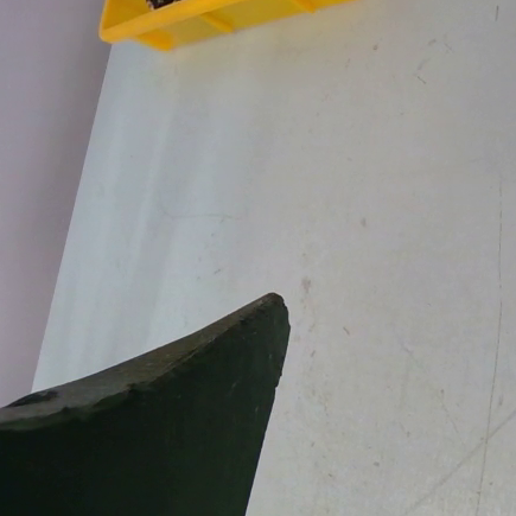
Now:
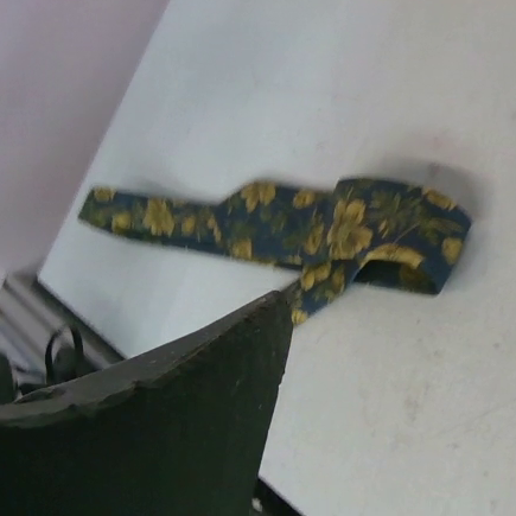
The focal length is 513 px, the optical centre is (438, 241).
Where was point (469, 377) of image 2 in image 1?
[358, 500]
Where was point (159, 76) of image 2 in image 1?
[91, 213]
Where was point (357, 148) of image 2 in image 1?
[245, 271]
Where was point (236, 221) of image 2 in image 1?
hidden
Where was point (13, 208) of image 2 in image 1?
out of view
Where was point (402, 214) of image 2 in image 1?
hidden
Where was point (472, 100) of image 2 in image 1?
[328, 211]
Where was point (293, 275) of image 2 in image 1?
hidden
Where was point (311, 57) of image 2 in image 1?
[201, 181]
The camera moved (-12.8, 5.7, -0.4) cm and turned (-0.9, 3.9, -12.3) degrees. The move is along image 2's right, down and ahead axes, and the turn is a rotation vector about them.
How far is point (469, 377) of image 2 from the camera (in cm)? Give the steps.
Match in image 1: (358, 500)
Lens distortion: small
Without the rotation = (358, 500) rotated by (0.9, -3.9, 12.3) degrees = (269, 467)
Shift in x = 269 - 469 = -200 px
Pixels from centre = 269 - 438 = -169 px
Depth = (focal length * move right - pixels from centre * move ahead) / shift = (513 * (-12.8) - (-169) * (-0.4)) / (-200) = (-6566.4 - 67.6) / (-200) = -6634 / (-200) = 33.2 cm
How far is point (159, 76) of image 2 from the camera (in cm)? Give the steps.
Match in image 1: (91, 213)
Lens distortion: too large to triangulate
Depth by eye ~ 61.8 cm
